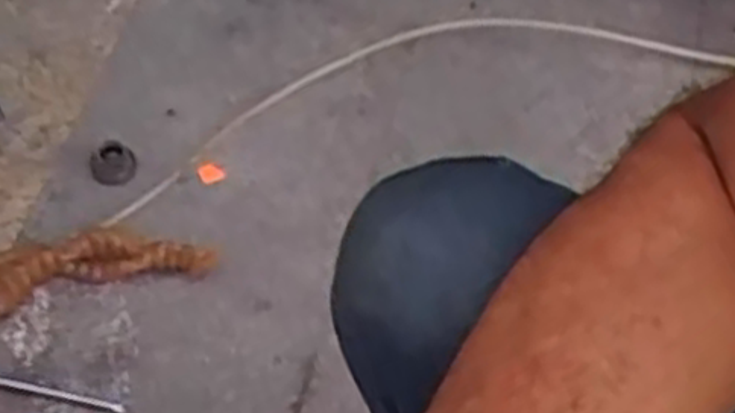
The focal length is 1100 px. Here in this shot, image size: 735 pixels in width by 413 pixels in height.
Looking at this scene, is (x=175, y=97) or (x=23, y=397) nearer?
(x=23, y=397)

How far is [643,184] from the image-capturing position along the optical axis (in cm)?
43.4

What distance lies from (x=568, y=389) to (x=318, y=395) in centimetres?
58.9

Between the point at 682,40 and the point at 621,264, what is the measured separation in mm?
903

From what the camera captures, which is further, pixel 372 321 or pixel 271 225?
pixel 271 225

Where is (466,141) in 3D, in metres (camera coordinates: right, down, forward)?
(0.102, -0.067, 1.155)

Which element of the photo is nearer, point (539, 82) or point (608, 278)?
point (608, 278)

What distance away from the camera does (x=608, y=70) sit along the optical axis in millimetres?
1217

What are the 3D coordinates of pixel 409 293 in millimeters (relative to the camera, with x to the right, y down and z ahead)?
(18, 39, 489)

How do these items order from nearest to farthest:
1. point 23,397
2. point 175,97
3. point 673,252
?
point 673,252 < point 23,397 < point 175,97

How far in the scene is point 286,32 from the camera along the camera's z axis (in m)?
1.19

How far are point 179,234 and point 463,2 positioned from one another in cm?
48.6

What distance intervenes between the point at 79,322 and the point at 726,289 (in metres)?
0.67

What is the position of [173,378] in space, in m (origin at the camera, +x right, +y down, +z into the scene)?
(-0.170, 0.152, 0.961)

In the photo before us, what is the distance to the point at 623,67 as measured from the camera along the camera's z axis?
47.92 inches

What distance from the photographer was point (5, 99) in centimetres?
108.0

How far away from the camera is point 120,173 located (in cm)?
103.9

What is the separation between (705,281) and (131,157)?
72.6cm

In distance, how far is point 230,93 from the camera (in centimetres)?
117.0

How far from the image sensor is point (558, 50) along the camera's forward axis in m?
1.24

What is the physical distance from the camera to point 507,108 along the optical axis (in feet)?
3.87

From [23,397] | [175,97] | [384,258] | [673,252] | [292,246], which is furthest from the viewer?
[175,97]

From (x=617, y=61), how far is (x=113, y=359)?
2.073ft
